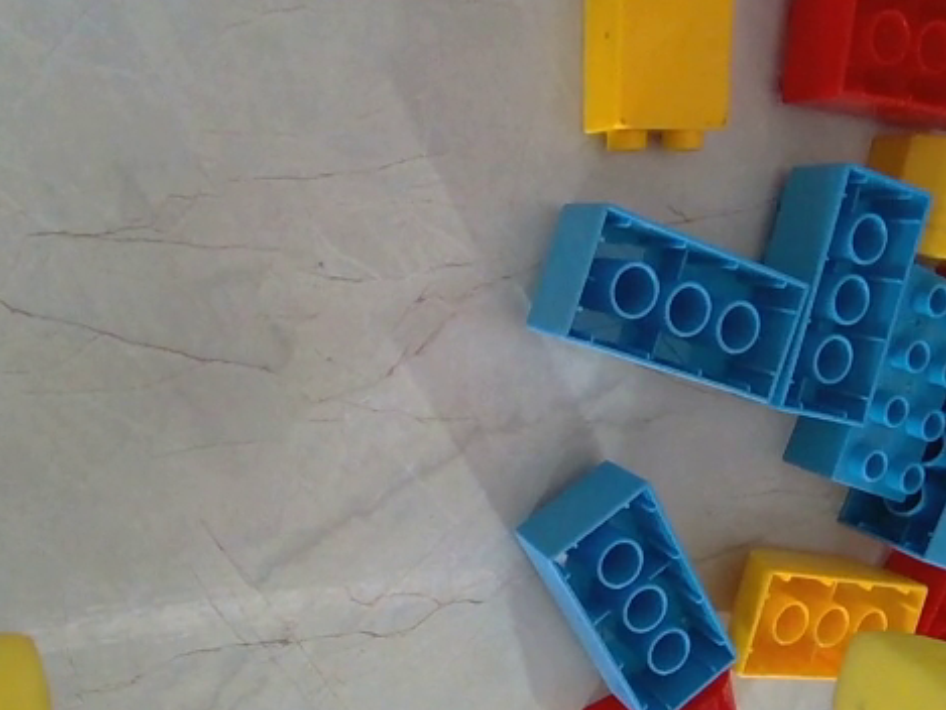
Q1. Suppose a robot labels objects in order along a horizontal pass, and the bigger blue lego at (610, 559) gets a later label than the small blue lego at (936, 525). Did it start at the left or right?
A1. Right.

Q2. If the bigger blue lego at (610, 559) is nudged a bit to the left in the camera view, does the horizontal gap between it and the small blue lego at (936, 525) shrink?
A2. No.

